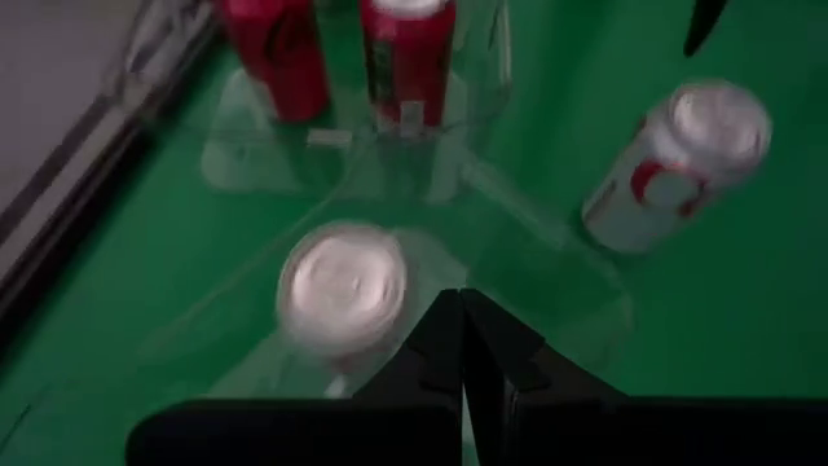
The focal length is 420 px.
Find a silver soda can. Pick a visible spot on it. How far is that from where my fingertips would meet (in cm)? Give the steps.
Where the fingertips would meet: at (455, 310), depth ≈ 11.0 cm
Silver soda can: at (696, 149), depth ≈ 22.6 cm
Forward = object depth − fingertip depth = 22.6 − 11.0 = 11.6 cm
Right of the fingertips ≈ 14.2 cm
Down from the fingertips ≈ -6.7 cm
Straight-line distance = √(forward² + right² + down²) = √(11.6² + 14.2² + (-6.7)²) = 19.5 cm
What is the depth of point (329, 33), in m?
0.442
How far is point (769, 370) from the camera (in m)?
0.304
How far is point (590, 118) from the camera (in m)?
0.403
